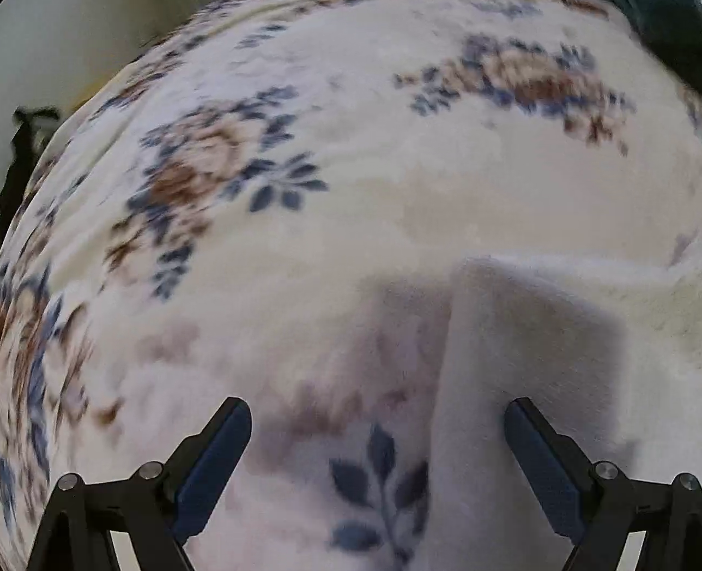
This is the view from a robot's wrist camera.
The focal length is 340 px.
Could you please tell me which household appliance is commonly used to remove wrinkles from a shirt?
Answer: A clothes iron.
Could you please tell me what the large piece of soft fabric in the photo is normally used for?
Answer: It is normally used to cover someone and keep them warm, such as on a bed.
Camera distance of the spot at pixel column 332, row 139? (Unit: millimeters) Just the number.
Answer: 232
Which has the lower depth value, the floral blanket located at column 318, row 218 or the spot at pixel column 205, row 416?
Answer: spot at pixel column 205, row 416
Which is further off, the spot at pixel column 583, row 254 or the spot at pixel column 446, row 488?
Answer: spot at pixel column 583, row 254
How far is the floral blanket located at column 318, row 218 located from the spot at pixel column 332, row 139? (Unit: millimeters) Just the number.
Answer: 74
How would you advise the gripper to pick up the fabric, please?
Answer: Pinch a raised fold gently.
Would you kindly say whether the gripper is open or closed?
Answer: It is open.
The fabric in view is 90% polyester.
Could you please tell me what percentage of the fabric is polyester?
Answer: The fabric is 90% polyester.
